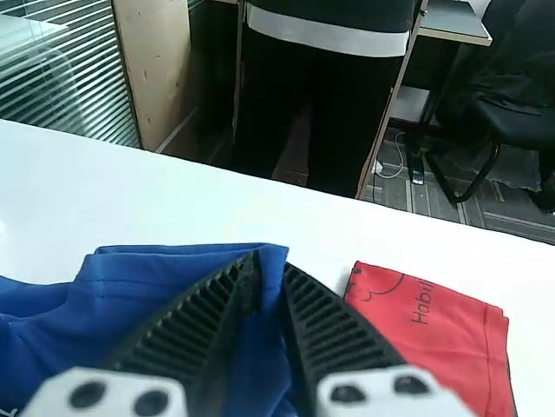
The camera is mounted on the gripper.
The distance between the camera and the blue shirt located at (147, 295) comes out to 0.15 m.
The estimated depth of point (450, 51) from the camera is 1.83 m.
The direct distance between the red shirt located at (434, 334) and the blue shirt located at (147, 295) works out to 0.34 m.
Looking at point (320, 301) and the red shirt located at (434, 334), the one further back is the red shirt located at (434, 334).
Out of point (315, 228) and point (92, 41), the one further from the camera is point (92, 41).
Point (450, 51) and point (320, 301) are 2.03 m apart.
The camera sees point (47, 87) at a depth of 1.09 m.
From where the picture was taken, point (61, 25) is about 1.11 m away.
